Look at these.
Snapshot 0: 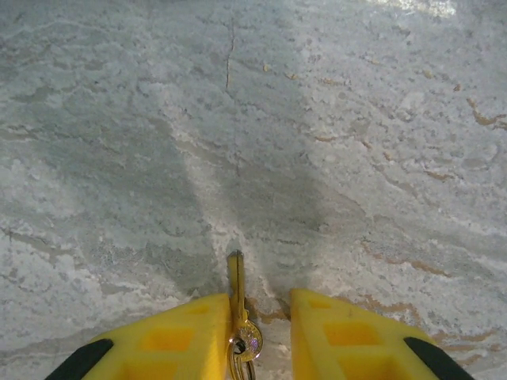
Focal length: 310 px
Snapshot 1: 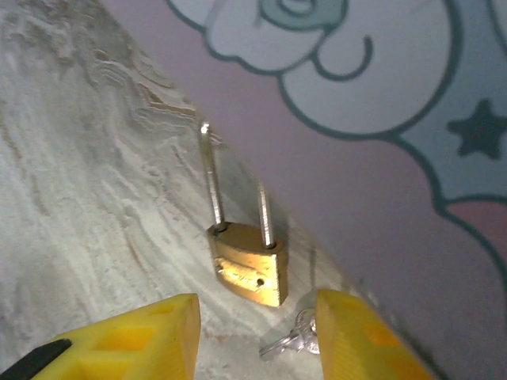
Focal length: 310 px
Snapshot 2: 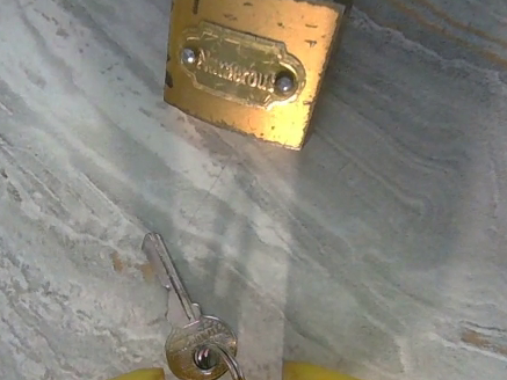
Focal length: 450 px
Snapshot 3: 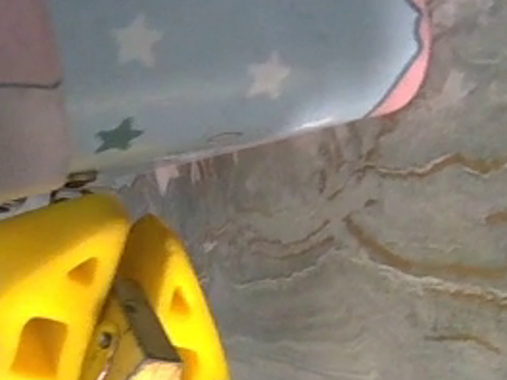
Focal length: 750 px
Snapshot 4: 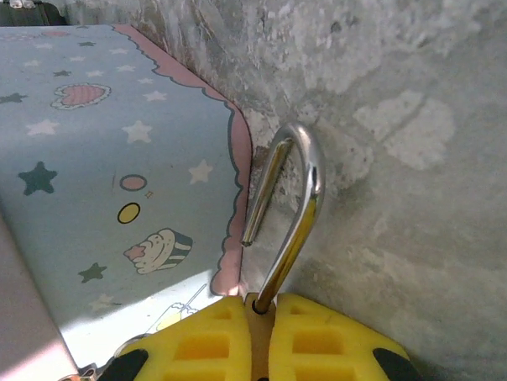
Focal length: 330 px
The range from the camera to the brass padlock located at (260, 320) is 8.6 centimeters.
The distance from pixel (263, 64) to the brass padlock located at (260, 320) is 6.4 centimeters.
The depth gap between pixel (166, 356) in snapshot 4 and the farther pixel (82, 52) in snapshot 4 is 4.8 centimeters.
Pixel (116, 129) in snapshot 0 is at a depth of 9.4 centimeters.
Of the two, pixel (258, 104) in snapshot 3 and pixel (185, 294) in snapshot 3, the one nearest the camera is pixel (258, 104) in snapshot 3.
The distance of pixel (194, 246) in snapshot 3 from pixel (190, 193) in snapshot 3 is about 1.8 centimeters.
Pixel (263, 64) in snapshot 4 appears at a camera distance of 7.7 centimeters.
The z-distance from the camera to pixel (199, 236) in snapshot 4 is 9.8 centimeters.
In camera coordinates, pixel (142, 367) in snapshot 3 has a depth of 12.4 centimeters.
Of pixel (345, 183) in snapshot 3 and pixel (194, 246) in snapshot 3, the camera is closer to pixel (345, 183) in snapshot 3.
